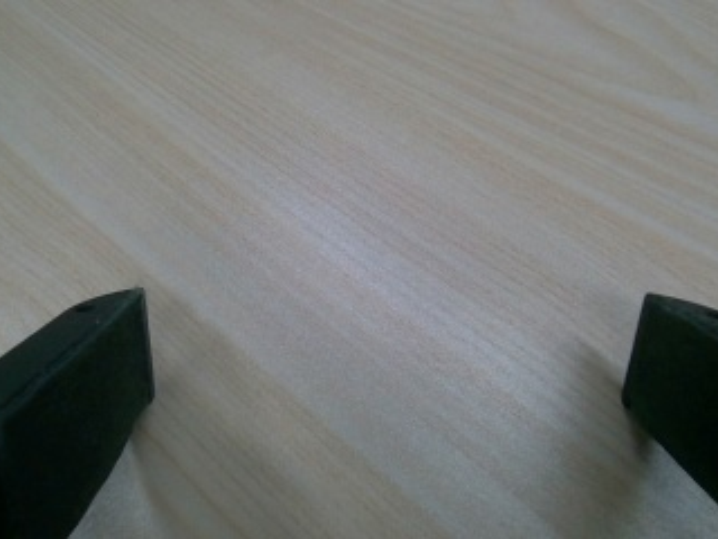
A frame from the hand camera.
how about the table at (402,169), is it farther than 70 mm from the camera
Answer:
Yes.
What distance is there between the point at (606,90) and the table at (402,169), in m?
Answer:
0.064 m.
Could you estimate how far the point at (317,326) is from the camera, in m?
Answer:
0.105 m.
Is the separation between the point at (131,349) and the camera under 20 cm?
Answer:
Yes.
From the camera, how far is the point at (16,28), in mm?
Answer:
141 mm.
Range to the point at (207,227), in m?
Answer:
0.114 m.
